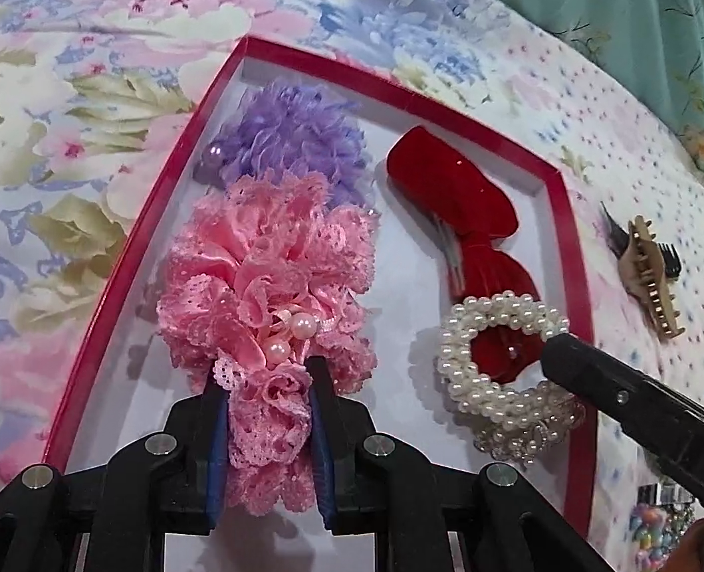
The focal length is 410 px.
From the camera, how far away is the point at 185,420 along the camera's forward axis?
0.281 ft

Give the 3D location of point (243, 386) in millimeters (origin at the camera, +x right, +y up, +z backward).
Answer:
(-27, -26, -101)

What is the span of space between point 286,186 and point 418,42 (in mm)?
250

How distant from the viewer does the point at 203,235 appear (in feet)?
0.37

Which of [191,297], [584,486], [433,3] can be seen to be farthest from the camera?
[433,3]

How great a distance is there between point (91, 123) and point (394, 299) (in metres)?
0.17

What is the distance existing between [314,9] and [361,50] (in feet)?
0.18

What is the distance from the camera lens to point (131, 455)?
0.07 meters

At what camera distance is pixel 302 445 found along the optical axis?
0.337 ft

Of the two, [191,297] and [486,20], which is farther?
[486,20]

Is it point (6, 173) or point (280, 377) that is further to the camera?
point (6, 173)

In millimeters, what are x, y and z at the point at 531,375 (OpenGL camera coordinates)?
(95, -46, -195)

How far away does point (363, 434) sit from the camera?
88 millimetres

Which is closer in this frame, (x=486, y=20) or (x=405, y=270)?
(x=405, y=270)

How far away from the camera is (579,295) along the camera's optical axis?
0.20 m

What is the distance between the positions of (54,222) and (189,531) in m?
0.13

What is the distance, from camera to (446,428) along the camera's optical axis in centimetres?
16.5

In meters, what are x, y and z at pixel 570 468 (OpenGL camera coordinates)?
(0.114, -0.091, -0.172)

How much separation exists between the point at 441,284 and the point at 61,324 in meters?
0.16

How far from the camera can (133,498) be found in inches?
2.27

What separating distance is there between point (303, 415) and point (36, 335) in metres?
0.10

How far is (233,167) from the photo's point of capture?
15.4 centimetres

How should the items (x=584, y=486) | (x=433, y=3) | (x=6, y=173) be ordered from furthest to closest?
(x=433, y=3), (x=584, y=486), (x=6, y=173)
